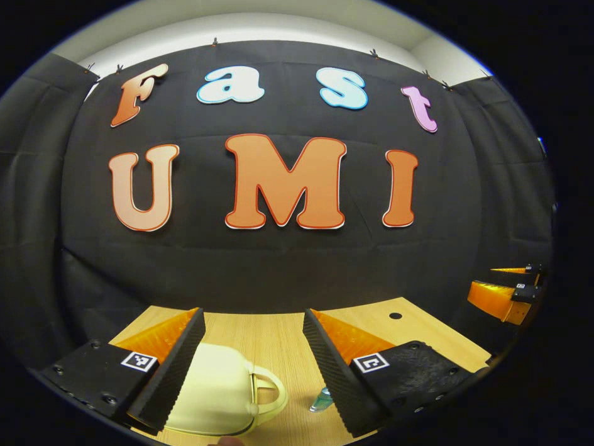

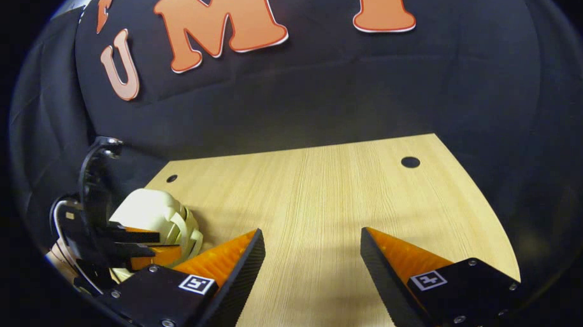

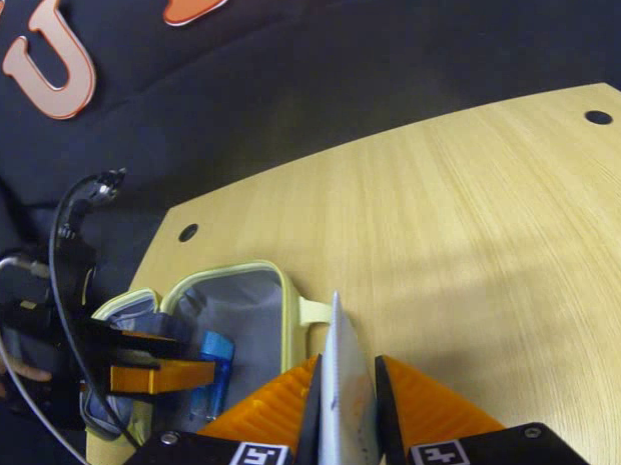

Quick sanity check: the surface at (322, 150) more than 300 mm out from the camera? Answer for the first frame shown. Yes.
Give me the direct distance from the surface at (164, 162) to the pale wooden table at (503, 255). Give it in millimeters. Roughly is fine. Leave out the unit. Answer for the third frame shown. 664
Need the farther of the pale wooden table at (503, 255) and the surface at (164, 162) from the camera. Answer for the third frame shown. surface at (164, 162)
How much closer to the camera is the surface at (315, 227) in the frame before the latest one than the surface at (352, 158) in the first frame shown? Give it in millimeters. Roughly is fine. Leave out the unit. 193
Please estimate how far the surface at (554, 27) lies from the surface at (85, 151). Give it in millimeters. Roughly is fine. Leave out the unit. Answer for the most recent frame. 1011
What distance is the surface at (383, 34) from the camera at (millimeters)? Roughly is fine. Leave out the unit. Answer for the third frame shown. 411
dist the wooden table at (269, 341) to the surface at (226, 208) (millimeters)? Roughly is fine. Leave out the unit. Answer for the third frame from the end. 497
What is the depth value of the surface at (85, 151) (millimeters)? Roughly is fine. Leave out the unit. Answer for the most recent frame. 586
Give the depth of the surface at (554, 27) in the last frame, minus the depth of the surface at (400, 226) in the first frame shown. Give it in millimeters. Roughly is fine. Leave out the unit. -316
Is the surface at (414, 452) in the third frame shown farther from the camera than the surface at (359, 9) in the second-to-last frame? No.
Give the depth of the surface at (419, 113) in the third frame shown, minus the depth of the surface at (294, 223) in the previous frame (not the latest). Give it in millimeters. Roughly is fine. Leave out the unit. 102
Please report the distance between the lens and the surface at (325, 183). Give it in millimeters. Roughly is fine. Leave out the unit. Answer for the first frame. 614
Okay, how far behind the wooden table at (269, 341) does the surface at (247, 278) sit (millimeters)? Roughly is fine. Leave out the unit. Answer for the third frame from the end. 103
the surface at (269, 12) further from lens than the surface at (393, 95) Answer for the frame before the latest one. No.
